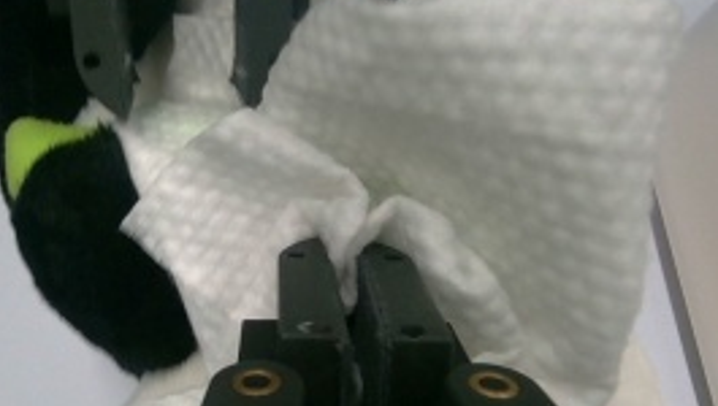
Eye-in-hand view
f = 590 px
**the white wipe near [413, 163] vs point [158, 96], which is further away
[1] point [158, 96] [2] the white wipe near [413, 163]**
1

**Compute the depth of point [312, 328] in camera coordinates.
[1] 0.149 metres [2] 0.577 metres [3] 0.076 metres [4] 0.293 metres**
3

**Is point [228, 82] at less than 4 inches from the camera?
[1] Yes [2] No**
2

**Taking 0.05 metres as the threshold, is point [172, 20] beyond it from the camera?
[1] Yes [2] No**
1

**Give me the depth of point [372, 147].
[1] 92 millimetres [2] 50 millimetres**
1

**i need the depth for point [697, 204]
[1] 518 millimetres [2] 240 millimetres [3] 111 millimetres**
2

